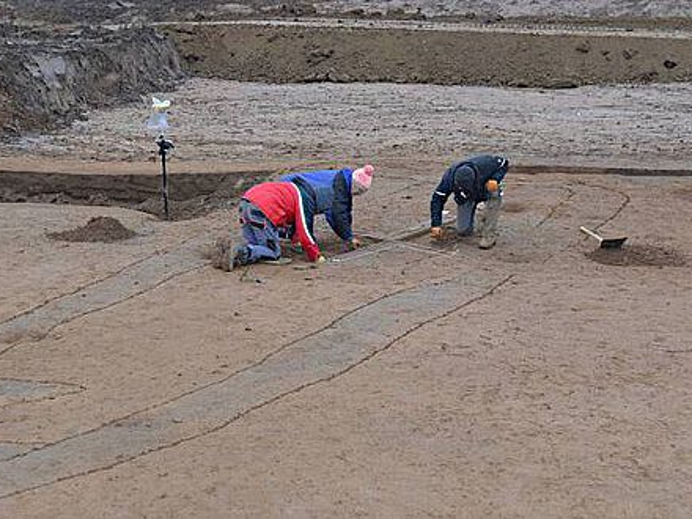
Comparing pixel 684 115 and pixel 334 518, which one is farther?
pixel 684 115

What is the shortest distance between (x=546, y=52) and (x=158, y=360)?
1859 cm

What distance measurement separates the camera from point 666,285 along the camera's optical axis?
9.31m

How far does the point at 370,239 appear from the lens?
35.0 ft

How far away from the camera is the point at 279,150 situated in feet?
52.6

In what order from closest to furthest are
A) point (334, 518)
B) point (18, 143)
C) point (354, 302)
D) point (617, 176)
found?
point (334, 518) → point (354, 302) → point (617, 176) → point (18, 143)

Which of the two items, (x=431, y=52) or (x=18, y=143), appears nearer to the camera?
(x=18, y=143)

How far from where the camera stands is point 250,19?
31.6 meters

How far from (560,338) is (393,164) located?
22.1 feet

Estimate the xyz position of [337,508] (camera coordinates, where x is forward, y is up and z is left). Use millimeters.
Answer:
(5466, -1108, 39)

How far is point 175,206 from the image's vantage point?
13455mm

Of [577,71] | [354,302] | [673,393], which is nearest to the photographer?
[673,393]

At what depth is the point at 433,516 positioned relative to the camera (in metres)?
5.41

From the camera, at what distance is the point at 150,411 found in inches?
264

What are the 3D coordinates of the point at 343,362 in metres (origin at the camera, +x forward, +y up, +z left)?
(7.48, -0.63, 0.01)

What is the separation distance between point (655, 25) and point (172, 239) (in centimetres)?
2180

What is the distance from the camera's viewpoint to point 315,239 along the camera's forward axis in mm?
10559

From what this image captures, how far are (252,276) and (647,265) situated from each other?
3.18 m

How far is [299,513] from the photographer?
17.8 ft

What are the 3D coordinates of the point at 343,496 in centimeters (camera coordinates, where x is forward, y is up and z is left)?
(558, -108, 1)

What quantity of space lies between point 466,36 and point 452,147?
399 inches

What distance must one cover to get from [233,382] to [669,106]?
1454 cm

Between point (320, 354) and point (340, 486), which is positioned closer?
point (340, 486)
